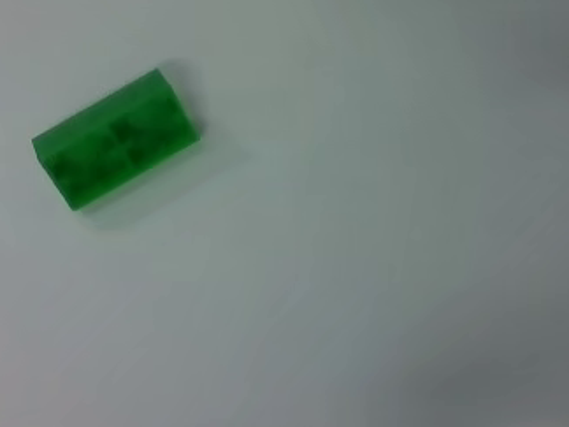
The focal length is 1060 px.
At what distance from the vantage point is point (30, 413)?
0.708 feet

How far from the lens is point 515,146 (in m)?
0.22

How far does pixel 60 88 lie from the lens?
235 millimetres

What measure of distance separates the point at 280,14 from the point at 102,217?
0.06 meters

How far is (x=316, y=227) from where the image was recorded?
220 mm

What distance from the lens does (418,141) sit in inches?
8.80

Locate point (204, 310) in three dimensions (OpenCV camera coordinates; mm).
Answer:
(-16, 20, 218)

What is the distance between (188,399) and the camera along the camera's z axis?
213 mm

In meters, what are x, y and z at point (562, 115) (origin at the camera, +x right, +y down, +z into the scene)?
(0.058, -0.021, 0.223)

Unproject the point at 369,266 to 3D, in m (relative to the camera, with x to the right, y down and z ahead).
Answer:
(0.017, 0.011, 0.217)

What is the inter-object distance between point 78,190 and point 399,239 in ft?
0.22

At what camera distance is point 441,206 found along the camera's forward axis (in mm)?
219

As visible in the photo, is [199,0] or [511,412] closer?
[511,412]

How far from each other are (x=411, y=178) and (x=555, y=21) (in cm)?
4.7

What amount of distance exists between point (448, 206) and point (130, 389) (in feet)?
0.24

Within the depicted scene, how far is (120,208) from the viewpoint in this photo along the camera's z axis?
22.6 centimetres

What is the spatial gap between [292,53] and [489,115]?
0.146ft

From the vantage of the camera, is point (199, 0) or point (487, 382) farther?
point (199, 0)

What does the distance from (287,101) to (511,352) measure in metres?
0.07

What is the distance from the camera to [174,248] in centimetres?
22.2
